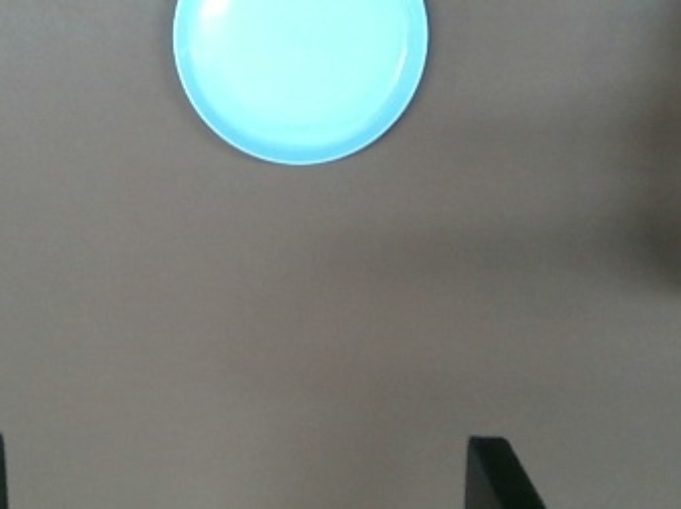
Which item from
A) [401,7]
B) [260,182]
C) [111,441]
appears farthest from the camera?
[111,441]

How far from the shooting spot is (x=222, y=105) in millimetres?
578

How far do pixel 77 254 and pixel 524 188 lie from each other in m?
0.35

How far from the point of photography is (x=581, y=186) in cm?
61.8

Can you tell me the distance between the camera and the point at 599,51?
0.59 m

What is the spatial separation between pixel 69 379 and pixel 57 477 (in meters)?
0.09

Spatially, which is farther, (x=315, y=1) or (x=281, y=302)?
(x=281, y=302)

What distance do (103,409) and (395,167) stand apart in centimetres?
31.0

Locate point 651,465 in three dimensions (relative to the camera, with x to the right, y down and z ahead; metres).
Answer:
(0.258, 0.174, 0.684)

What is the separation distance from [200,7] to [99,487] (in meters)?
0.41

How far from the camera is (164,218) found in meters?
0.60

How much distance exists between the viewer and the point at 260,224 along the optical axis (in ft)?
2.00

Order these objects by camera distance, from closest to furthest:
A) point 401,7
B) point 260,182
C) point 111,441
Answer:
point 401,7
point 260,182
point 111,441

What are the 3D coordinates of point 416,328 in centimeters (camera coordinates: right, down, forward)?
(6.0, 5.9, 64.1)

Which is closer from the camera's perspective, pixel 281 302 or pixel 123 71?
pixel 123 71

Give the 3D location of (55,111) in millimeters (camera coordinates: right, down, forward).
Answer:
(-219, -109, 578)

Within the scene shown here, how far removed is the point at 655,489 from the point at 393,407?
0.23 m

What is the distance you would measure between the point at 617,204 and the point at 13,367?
0.50 meters

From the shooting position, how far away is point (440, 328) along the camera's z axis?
0.64 m

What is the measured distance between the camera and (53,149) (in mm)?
586

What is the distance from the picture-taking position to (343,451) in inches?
26.18

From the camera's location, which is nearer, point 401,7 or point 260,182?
point 401,7

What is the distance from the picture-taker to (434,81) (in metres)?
0.59
